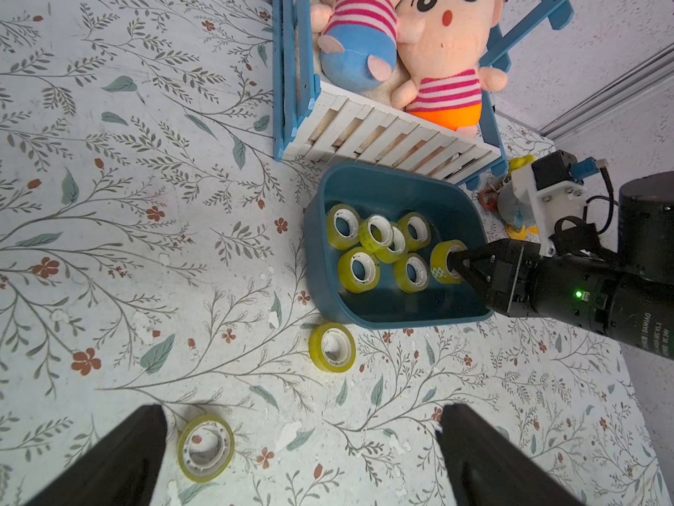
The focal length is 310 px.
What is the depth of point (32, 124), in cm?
26.2
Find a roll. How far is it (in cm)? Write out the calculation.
Position in the image: (206, 447)
Edge pixels: (177, 448), (233, 448)
Size in pixels = 233 - 177 = 56 px
Real size ≈ 4.2 cm
Depth = focal length × real size / size in pixels = 310 × 4.2 / 56 = 23.2 cm
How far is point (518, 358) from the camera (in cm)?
46.6
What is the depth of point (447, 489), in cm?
34.3
